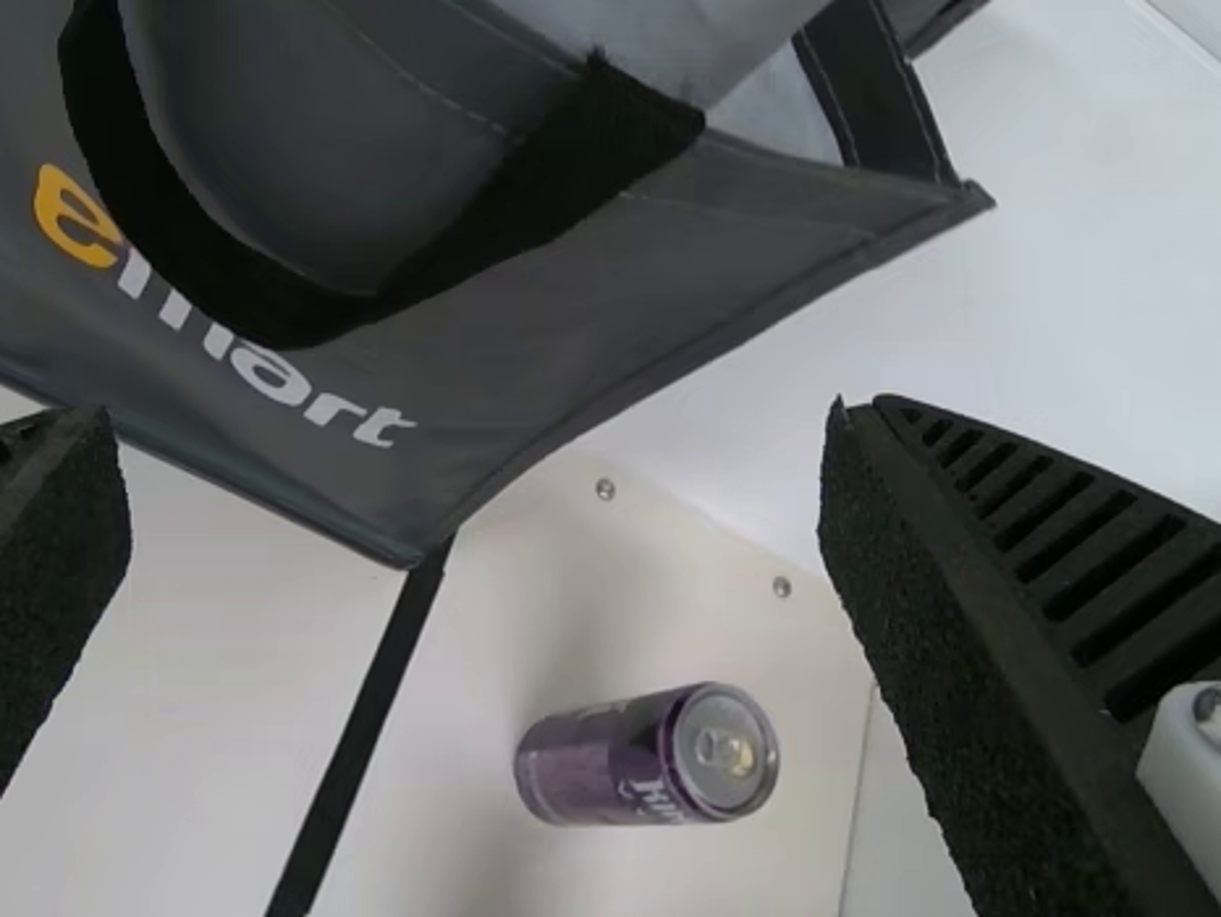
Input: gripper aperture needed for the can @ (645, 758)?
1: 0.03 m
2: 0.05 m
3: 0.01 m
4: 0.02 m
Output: 2
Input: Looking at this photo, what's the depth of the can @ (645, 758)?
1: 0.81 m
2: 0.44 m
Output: 2
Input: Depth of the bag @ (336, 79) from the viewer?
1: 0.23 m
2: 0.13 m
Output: 1
